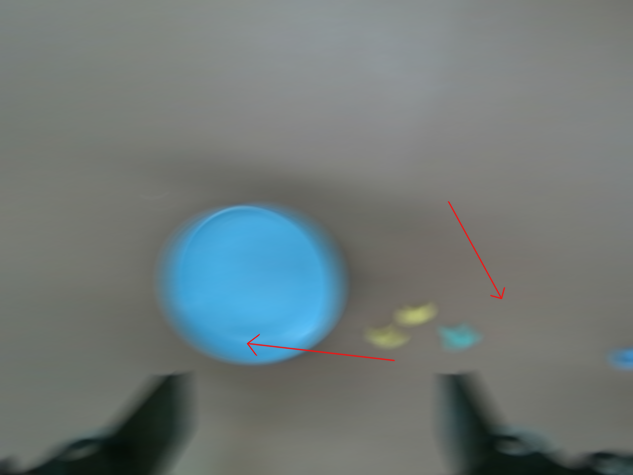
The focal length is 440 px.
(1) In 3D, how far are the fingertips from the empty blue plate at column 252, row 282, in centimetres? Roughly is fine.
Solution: 38
